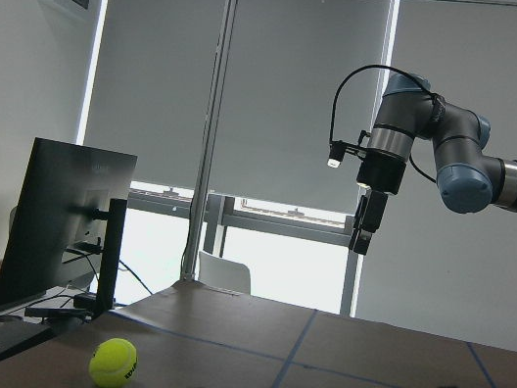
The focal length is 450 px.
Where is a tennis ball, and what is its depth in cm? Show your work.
Location: (113, 365)
Opposite edges: (89, 363), (136, 363)
Span in pixels = 136 − 89 = 47 px
Actual span ≈ 6.5 cm
Distance from the camera = focal length × actual span ÷ span in pixels = 450 × 6.5 ÷ 47 = 62.2 cm
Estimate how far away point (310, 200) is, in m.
2.546
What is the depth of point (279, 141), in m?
2.586
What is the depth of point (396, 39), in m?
2.447
